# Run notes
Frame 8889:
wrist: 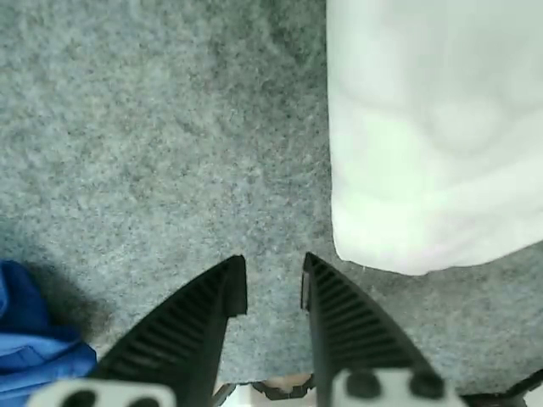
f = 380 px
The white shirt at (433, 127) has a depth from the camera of 14.3 cm.
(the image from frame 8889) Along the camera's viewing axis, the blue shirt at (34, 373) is 17.2 cm out.
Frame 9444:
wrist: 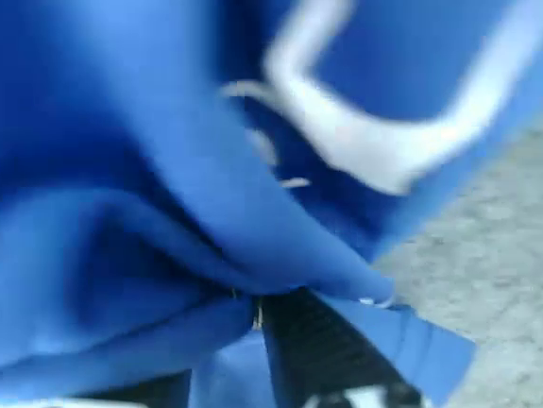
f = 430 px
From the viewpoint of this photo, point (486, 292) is 13.3 cm away.
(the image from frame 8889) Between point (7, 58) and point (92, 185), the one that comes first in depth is point (7, 58).
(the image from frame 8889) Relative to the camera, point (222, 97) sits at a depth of 13.8 cm.
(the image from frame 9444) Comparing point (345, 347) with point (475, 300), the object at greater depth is point (475, 300).
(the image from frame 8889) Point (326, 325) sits 9.8 cm from the camera.
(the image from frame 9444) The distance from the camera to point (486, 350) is 15.9 cm.
